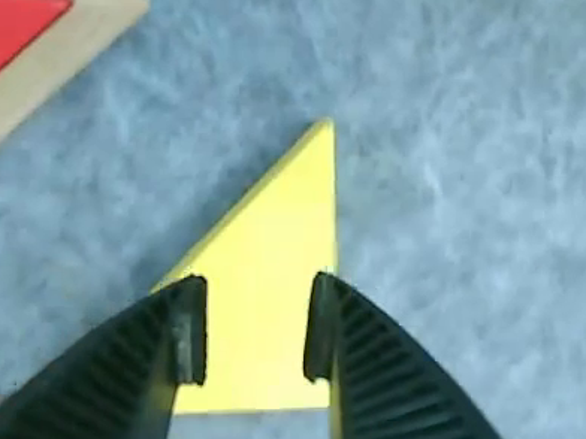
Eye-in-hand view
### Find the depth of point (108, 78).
140 mm

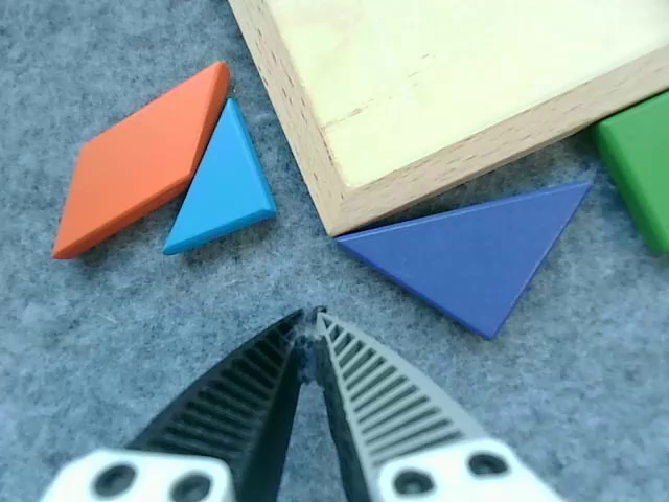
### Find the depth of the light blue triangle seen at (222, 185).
132 mm

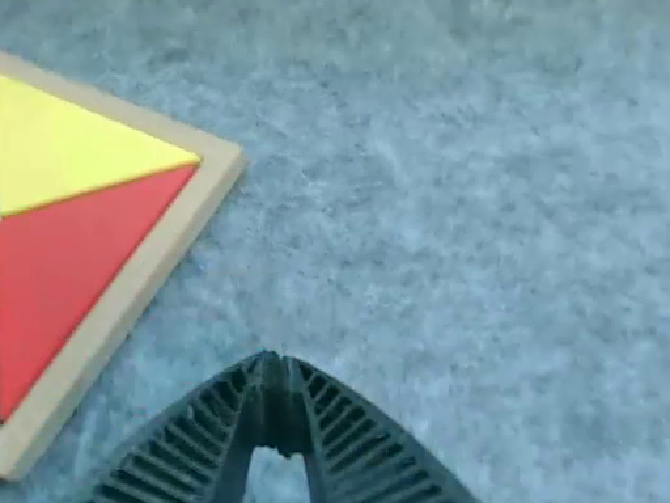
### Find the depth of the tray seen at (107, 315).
172 mm

